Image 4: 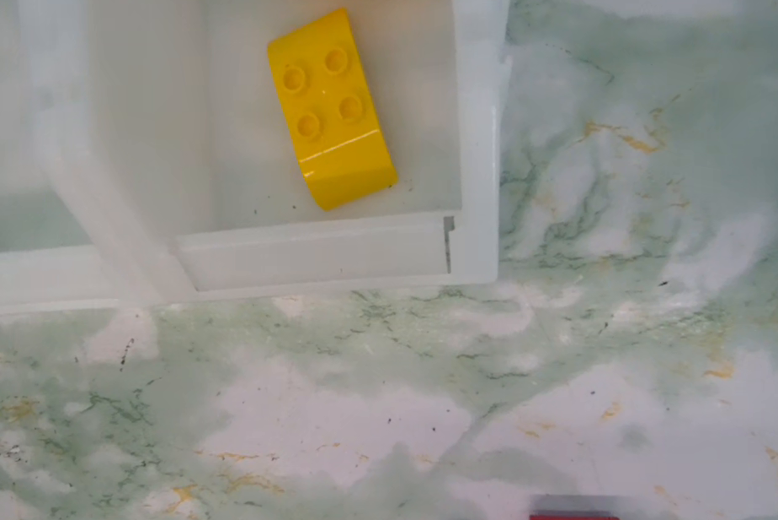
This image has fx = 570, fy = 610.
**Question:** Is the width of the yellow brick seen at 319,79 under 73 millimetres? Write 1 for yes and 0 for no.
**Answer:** 1

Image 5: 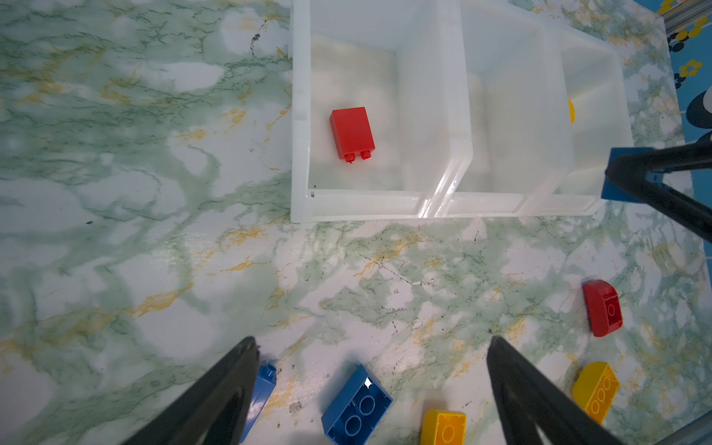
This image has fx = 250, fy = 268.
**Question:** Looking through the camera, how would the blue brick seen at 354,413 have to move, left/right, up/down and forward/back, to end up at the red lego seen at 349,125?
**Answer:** left 6 millimetres, up 220 millimetres and forward 27 millimetres

